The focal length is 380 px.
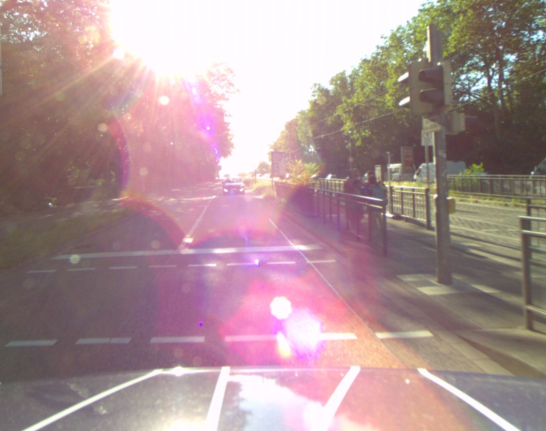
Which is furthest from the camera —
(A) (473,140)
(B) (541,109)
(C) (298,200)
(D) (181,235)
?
(A) (473,140)

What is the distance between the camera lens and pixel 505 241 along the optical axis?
10135mm

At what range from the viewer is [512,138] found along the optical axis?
37503 mm

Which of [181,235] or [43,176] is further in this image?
[43,176]

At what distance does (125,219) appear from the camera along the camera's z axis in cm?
1471

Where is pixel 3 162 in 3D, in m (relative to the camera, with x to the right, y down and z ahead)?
(-11.36, -2.17, 14.62)

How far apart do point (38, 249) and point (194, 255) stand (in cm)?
368

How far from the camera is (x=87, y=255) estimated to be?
28.1 feet

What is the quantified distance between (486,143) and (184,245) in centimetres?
4061

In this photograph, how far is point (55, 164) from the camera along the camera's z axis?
18675mm

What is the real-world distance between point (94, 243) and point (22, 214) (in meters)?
8.61

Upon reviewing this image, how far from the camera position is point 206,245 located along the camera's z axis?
9318 mm

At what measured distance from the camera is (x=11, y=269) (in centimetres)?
693

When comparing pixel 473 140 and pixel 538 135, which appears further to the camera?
pixel 473 140

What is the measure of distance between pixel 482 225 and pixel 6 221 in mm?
16840

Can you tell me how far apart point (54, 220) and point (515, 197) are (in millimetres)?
18708

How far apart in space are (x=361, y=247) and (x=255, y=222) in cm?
627

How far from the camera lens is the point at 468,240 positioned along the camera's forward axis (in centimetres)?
1032

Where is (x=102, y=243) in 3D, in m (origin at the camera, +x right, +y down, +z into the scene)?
(-4.79, 0.77, 10.21)

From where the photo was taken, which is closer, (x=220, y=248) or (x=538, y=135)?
(x=220, y=248)

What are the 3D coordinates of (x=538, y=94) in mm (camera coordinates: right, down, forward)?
(20707, -9730, 32526)

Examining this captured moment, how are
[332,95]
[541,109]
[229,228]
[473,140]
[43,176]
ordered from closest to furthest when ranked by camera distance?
[229,228] < [43,176] < [541,109] < [473,140] < [332,95]

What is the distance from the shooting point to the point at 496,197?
71.3 ft
